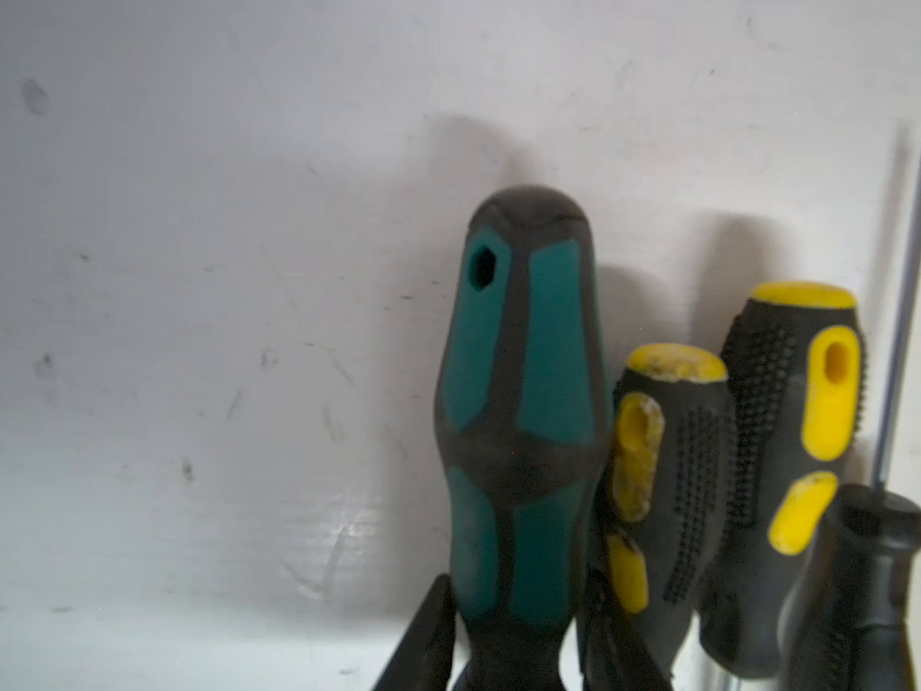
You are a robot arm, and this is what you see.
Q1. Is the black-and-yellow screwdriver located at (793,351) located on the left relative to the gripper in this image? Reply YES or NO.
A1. NO

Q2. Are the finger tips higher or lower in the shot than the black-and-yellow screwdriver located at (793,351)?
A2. lower

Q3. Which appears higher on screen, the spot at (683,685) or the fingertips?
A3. the fingertips

